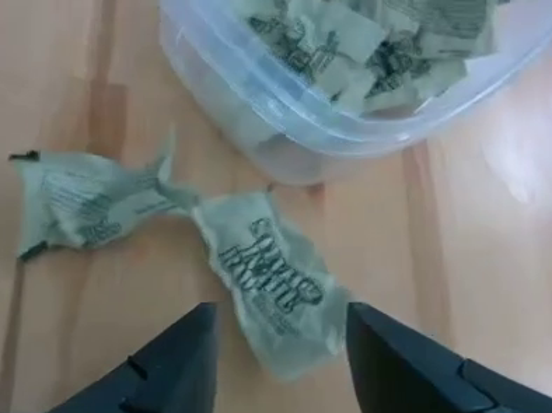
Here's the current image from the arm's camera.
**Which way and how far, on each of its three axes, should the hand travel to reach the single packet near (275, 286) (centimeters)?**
0.3cm left, 0.2cm up, 2.0cm forward.

